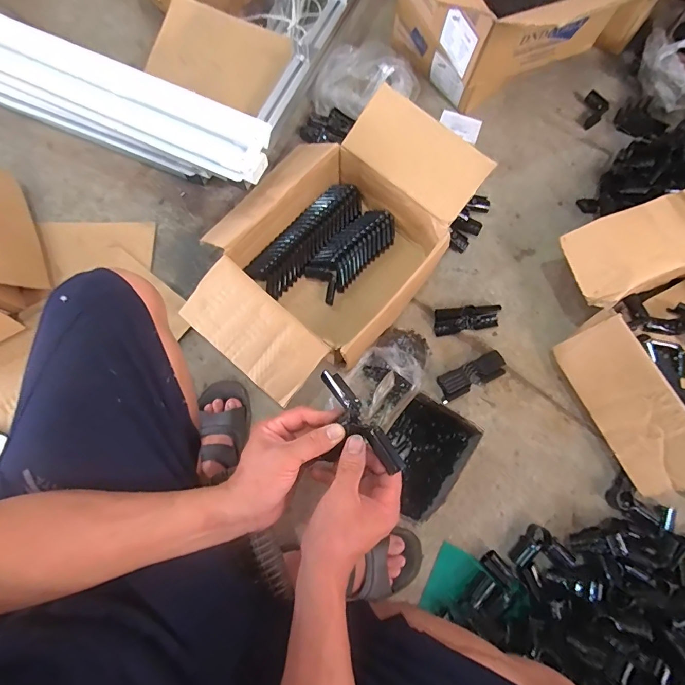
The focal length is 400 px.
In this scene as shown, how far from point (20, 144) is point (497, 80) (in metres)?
1.074

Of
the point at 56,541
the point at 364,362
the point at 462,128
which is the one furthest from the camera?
the point at 462,128

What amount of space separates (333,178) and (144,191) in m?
0.425

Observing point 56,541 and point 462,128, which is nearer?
point 56,541

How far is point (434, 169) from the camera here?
0.752m

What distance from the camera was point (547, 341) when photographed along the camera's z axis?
0.824 meters

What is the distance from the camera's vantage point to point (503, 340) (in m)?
0.822

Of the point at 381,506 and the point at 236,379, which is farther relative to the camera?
the point at 236,379

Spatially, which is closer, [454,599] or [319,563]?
[319,563]

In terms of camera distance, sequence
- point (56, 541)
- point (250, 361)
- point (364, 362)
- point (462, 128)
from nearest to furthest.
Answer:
point (56, 541), point (250, 361), point (364, 362), point (462, 128)

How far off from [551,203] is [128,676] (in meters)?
1.045

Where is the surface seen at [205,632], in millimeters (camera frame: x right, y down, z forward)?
(-136, 290, 400)

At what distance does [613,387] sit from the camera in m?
0.721

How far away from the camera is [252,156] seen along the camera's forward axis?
705mm

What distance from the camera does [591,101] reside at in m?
0.986

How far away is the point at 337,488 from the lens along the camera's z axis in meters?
0.386

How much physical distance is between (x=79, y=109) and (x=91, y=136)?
2.07 inches

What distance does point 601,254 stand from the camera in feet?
2.413

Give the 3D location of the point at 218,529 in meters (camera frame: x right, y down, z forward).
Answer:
(-0.120, 0.182, 0.389)

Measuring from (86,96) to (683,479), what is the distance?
1334 mm

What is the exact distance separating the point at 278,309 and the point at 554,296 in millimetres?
584

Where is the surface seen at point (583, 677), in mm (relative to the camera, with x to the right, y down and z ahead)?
(351, 488, 583)

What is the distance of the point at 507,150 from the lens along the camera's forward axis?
94.2 cm
